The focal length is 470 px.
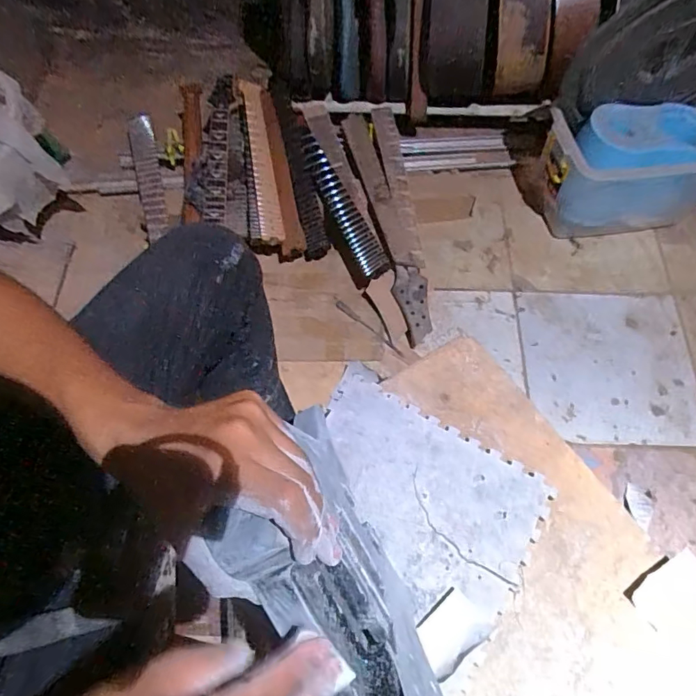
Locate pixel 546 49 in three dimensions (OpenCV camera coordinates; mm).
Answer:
(465, -687, 1178)

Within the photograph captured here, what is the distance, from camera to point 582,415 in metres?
1.038

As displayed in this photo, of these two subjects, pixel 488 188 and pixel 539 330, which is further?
pixel 488 188

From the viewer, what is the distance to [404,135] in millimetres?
1453

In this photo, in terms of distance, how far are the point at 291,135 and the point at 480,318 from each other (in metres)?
0.678

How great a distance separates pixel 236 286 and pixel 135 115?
1.153 m

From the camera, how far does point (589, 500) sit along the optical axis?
1.892 ft

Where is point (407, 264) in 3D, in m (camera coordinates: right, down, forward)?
(0.140, -0.187, 1.122)

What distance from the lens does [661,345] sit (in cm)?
111.0

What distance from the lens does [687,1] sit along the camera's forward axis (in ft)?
3.010

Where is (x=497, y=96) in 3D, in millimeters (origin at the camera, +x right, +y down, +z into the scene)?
(398, -656, 1327)

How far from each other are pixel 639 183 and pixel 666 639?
0.988 meters

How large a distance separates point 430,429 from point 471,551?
0.157 m

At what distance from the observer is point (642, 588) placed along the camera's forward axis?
0.522m

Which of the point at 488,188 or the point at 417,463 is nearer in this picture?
the point at 417,463

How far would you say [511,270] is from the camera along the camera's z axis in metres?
1.236

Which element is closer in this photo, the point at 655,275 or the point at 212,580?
the point at 212,580

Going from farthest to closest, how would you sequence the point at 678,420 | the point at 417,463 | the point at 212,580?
1. the point at 678,420
2. the point at 417,463
3. the point at 212,580

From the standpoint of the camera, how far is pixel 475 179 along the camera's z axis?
1.317 meters

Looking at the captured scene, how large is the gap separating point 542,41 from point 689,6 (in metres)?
0.303

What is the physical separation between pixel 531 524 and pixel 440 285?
753 millimetres

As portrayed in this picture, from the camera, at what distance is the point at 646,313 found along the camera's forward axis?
1.151 metres

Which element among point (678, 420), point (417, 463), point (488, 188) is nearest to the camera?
point (417, 463)
